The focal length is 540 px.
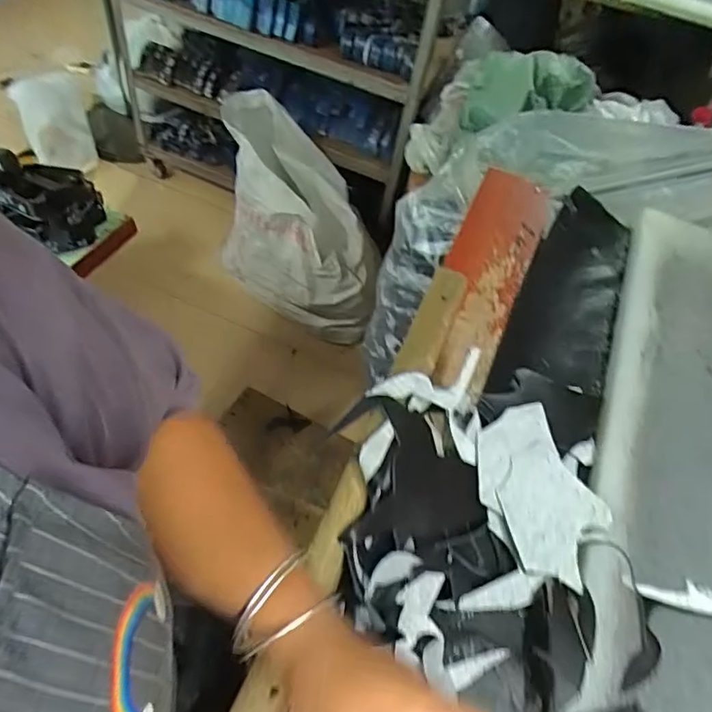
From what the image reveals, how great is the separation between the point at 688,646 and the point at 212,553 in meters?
0.403

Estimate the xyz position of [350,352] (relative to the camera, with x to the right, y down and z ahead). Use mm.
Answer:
(-17, -13, 1826)

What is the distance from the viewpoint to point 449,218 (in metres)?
0.933

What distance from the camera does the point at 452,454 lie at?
534 millimetres

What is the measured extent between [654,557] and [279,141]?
1.490 metres

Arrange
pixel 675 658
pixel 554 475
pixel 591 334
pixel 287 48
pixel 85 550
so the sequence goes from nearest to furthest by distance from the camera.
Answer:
pixel 85 550
pixel 675 658
pixel 554 475
pixel 591 334
pixel 287 48

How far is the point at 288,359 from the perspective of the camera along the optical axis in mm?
1851

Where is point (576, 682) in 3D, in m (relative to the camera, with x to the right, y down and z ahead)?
(0.174, 0.258, 0.423)

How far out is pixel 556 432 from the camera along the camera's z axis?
589 millimetres

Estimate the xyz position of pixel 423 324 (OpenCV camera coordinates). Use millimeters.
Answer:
(78, -37, 617)

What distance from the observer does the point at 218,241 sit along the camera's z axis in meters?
2.022

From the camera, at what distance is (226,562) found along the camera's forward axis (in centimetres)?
33.0

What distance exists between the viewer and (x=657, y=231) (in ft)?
2.524

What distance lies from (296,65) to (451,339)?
1.238 m

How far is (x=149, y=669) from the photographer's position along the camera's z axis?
0.747 ft

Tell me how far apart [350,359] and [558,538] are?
4.419ft

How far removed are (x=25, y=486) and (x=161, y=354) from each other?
0.567ft

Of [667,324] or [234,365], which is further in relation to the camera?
[234,365]

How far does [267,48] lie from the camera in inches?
59.10

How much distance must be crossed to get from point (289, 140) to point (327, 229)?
0.950 feet

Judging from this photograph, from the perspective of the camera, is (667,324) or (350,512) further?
(667,324)

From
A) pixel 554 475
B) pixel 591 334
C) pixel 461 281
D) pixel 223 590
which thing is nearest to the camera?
pixel 223 590

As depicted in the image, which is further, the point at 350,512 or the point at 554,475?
the point at 554,475
